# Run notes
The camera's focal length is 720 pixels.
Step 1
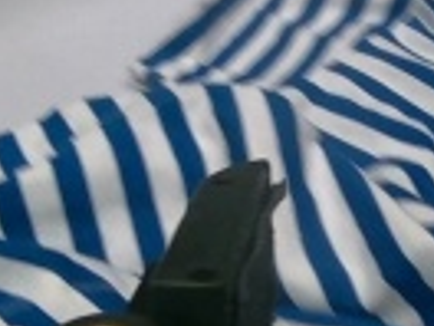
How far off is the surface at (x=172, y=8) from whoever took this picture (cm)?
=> 35.4 cm
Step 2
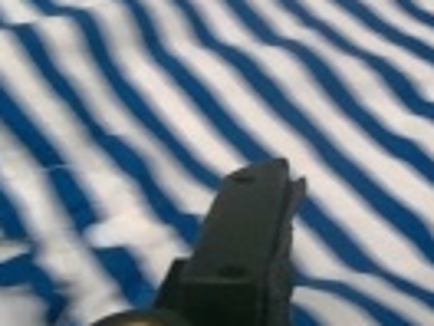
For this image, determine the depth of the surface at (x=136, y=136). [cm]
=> 21.2 cm
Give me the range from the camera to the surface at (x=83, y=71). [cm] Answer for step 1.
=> 31.9 cm
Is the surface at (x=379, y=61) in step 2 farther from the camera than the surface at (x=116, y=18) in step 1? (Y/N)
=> N
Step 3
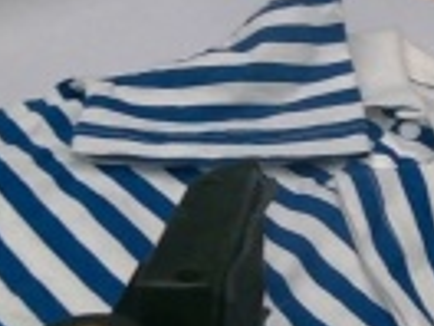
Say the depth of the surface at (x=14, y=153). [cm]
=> 28.7 cm
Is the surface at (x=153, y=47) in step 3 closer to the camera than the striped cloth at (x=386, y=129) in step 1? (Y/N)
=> N
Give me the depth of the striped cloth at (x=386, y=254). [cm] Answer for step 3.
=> 24.2 cm
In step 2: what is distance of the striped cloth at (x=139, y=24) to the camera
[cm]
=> 24.7 cm
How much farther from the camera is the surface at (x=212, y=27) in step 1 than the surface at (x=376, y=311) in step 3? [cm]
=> 10.7 cm
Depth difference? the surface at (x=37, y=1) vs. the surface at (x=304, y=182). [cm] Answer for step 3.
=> 12.1 cm
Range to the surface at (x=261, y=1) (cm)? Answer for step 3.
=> 40.6 cm
